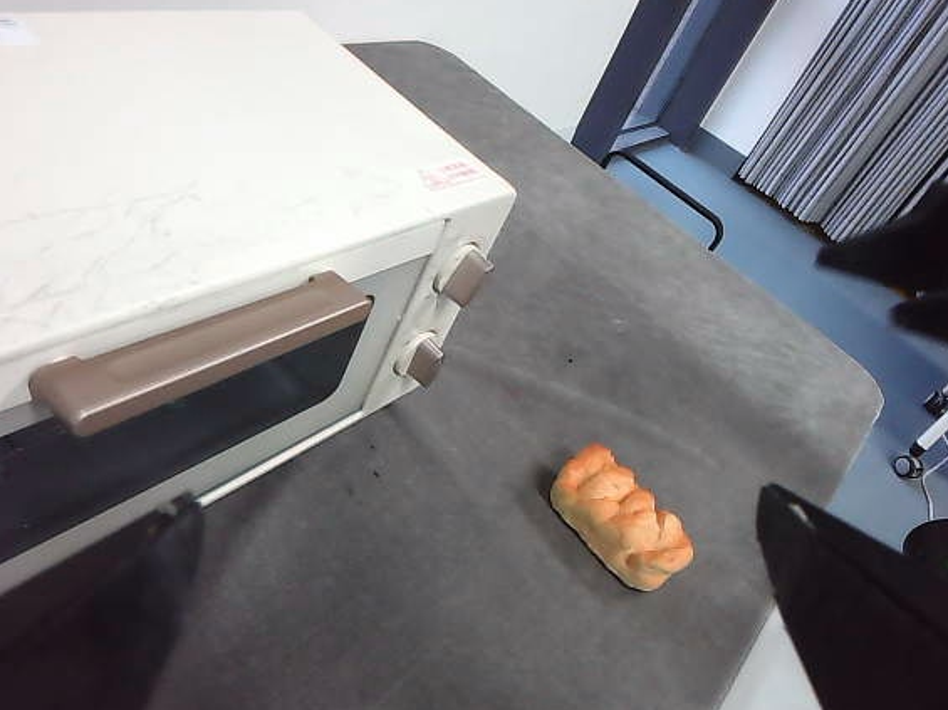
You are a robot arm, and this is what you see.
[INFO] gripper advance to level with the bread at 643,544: 0.32 m
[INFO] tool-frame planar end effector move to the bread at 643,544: 0.11 m right, then 0.24 m down
